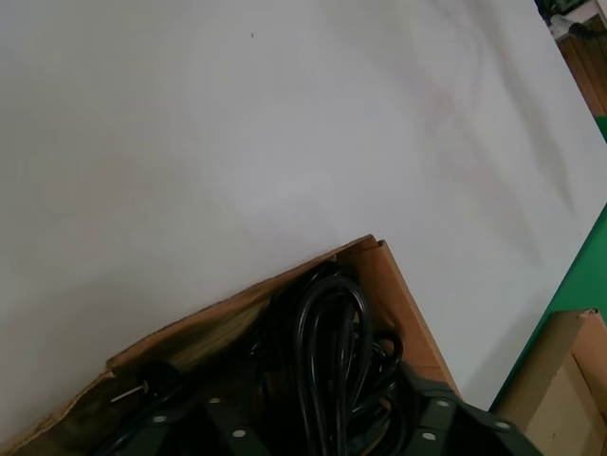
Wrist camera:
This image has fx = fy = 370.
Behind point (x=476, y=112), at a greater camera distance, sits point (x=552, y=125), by 5.4 inches.
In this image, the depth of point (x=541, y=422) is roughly 16.2 inches.
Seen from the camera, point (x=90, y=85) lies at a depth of 9.1 inches.
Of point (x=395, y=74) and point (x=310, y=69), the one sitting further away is point (x=395, y=74).
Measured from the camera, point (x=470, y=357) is 14.4 inches away.
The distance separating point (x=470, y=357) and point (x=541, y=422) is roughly 5.5 inches.
